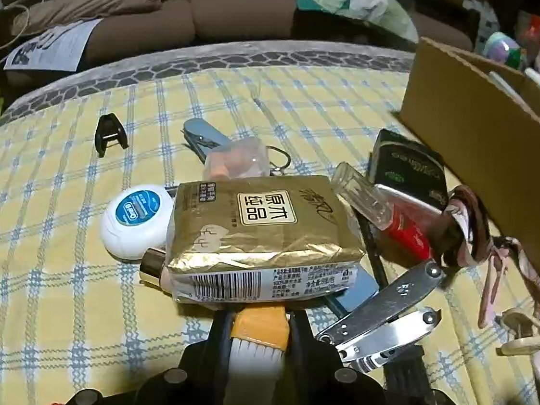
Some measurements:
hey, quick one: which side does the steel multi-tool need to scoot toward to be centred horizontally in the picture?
left
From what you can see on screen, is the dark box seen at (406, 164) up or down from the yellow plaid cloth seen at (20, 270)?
up
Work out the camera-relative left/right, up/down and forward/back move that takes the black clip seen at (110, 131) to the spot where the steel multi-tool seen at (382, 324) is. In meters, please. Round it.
0.17 meters right, 0.12 meters down, 0.07 meters back
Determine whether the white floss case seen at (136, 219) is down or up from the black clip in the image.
down
